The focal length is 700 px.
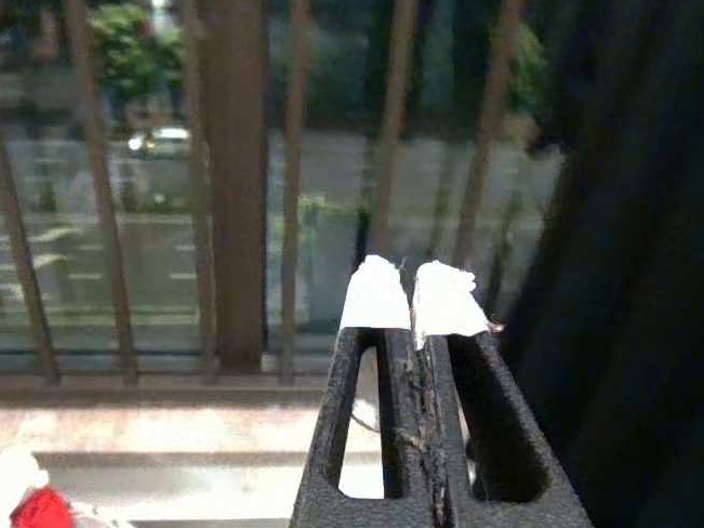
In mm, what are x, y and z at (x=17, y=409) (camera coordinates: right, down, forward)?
(-549, 240, 1130)

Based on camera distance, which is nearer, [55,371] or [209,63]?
[209,63]

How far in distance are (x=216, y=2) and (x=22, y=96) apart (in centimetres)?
28.6

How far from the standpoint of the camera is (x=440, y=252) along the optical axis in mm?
1086

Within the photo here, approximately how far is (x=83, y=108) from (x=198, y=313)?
359 mm

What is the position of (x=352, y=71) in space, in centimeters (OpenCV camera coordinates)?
(-0.1, -24.2, 91.1)

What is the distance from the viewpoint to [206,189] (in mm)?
990

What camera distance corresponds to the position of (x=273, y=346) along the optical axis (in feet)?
3.760

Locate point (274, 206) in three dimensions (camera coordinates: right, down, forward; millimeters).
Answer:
(-112, -81, 1011)

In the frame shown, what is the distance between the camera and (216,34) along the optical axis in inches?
33.47

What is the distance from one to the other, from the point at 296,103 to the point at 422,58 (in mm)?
170

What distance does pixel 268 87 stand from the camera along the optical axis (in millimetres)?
905

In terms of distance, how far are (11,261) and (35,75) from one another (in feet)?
1.025

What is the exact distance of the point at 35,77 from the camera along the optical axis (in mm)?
890

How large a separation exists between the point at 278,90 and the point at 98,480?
27.06 inches

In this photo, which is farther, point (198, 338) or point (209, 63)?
point (198, 338)

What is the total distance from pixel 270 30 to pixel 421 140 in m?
0.246

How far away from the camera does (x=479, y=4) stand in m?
0.880

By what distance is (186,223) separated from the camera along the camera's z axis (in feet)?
3.374

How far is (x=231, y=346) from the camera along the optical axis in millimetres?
1134
